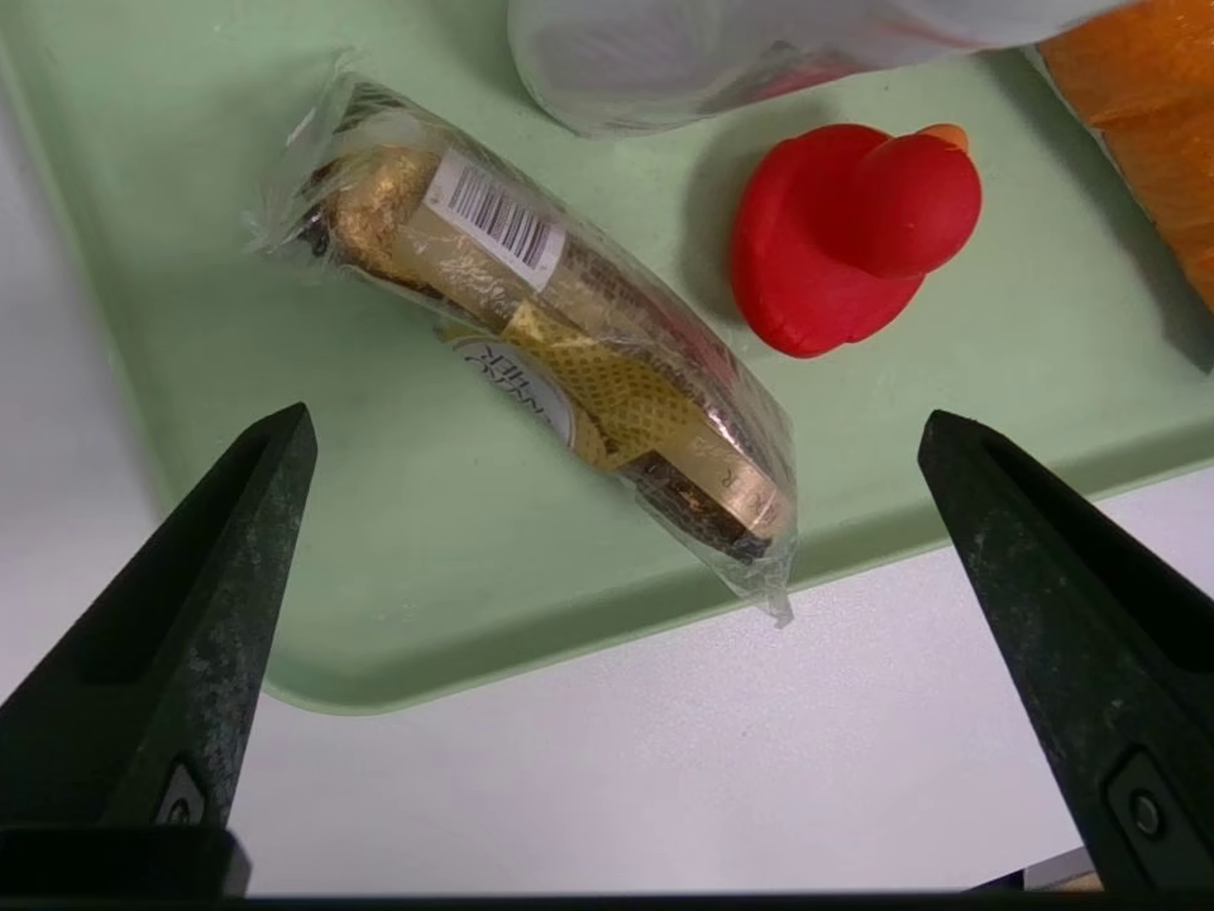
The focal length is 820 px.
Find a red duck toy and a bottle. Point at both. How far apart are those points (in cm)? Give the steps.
Red duck toy: at (860, 206), depth ≈ 15.6 cm
Bottle: at (635, 65), depth ≈ 11.9 cm
Offset in the image plane ≈ 4.8 cm
Depth offset = 15.6 - 11.9 = 3.7 cm
Straight-line distance = √(offset in the image plane² + depth offset²) = √(4.8² + 3.7²) = 6.1 cm
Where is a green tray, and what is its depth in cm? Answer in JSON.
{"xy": [488, 564], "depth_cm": 19.5}
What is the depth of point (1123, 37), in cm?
15.7
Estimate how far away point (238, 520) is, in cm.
9.5
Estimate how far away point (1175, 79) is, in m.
0.159
